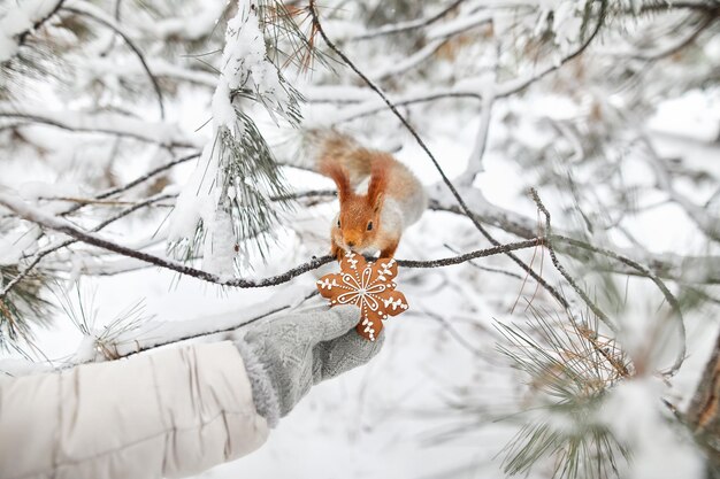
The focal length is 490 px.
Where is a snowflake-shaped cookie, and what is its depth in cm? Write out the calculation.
Pixel: (365, 291)
Opposite edges: (341, 270), (396, 315)
Span in the image = sqrt((396 - 341)**2 + (315 - 270)**2) = 71 px
True span ~ 8.0 cm
Depth = focal length * true span / span in the image = 490 * 8.0 / 71 = 55.2 cm
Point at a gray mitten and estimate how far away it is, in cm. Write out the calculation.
Pixel: (301, 355)
Opposite edges: (250, 381), (359, 319)
Span in the image = sqrt((359 - 250)**2 + (381 - 319)**2) = 125 px
True span ~ 12.0 cm
Depth = focal length * true span / span in the image = 490 * 12.0 / 125 = 47.0 cm
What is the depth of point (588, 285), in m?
0.432
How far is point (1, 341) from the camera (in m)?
0.561
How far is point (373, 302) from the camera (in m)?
0.548
